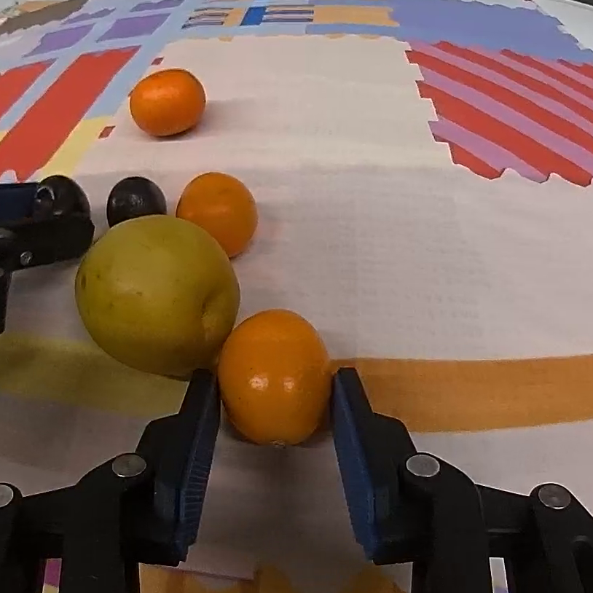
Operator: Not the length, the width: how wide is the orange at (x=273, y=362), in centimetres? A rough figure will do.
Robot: 3 cm.
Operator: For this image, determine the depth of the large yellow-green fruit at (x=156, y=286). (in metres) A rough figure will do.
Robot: 0.11 m.
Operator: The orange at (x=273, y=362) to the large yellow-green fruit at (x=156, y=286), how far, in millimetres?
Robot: 36 mm.
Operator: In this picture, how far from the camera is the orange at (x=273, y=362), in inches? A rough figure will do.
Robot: 4 in.
